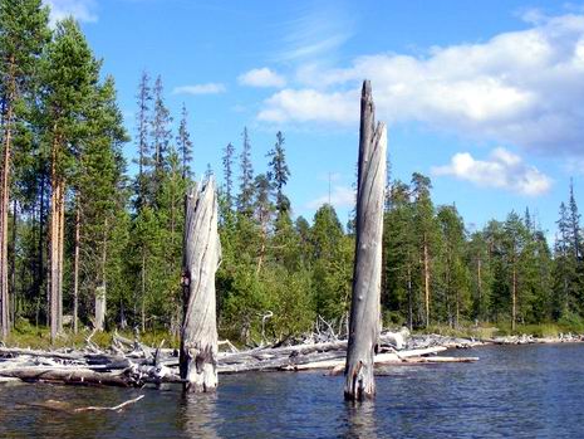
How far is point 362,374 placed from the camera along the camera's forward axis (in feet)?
60.6

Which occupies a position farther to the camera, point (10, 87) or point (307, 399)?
point (10, 87)

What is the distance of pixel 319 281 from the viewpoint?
6527cm

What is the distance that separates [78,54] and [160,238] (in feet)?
56.9

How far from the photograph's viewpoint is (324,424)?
51.6 feet

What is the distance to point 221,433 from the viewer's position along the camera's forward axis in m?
14.4

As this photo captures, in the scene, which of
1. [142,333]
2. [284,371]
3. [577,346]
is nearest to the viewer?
[284,371]

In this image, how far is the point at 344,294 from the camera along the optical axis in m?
56.0

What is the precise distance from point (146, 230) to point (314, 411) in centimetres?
3610

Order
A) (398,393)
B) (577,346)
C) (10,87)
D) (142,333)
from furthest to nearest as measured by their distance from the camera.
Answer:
1. (577,346)
2. (142,333)
3. (10,87)
4. (398,393)

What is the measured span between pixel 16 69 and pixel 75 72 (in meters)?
3.27

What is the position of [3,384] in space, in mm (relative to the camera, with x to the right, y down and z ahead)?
(-9439, 5378, 22833)

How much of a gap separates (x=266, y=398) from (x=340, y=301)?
117 feet

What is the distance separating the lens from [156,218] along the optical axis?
5342cm

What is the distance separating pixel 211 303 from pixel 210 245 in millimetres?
1685

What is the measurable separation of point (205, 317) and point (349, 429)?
6692mm

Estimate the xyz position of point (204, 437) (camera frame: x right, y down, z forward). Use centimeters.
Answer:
(-174, 431, 1395)

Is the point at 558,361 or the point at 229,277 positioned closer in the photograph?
the point at 558,361

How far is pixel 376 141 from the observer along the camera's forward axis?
1831 cm

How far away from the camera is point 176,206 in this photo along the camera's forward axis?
57431 mm

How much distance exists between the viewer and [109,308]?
63.4m

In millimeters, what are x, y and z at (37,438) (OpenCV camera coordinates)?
(-4912, 4212, 13465)
